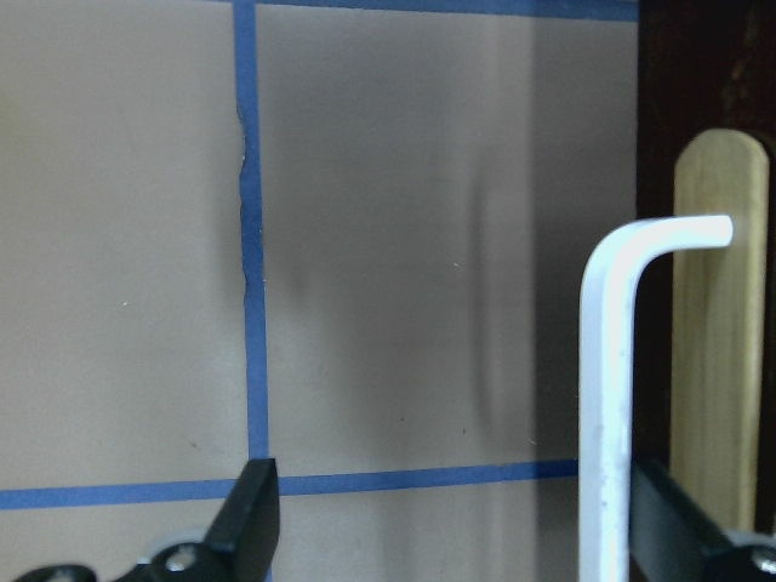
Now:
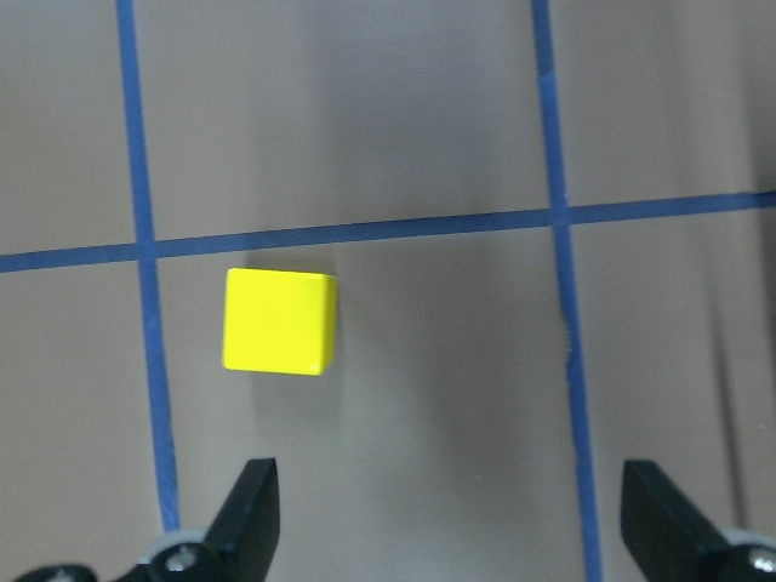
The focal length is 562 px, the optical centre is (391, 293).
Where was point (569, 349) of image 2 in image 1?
[243, 157]
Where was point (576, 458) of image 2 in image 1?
[243, 287]
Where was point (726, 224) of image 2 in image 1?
[439, 31]
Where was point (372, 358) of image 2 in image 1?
out of view
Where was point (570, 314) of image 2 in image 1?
[247, 115]
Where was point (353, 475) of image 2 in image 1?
out of view
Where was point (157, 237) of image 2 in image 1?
out of view
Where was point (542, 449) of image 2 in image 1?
[203, 273]
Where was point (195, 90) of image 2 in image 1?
out of view
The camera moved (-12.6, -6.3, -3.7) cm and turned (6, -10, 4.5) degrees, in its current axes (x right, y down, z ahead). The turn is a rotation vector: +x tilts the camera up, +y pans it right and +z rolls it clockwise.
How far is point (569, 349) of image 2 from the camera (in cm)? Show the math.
In image 1: (243, 157)
Lens distortion: small
Without the rotation = (243, 157) rotated by (-6, 10, -4.5) degrees = (339, 229)
Parallax in x = 339 − 569 = -230 px
Pixels from centre = 339 − 391 = -52 px
Depth = (focal length × move right − pixels from centre × move ahead) ÷ parallax = (562 × (-12.6) − (-52) × (-3.7)) ÷ (-230) = (-7081.2 − 192.4) ÷ (-230) = -7273.6 ÷ (-230) = 31.6 cm
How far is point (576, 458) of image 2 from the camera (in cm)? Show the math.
In image 1: (243, 287)
Lens distortion: small
Without the rotation = (243, 287) rotated by (-6, 10, -4.5) degrees = (346, 353)
Parallax in x = 346 − 576 = -230 px
Pixels from centre = 346 − 391 = -45 px
Depth = (focal length × move right − pixels from centre × move ahead) ÷ parallax = (562 × (-12.6) − (-45) × (-3.7)) ÷ (-230) = (-7081.2 − 166.5) ÷ (-230) = -7247.7 ÷ (-230) = 31.5 cm
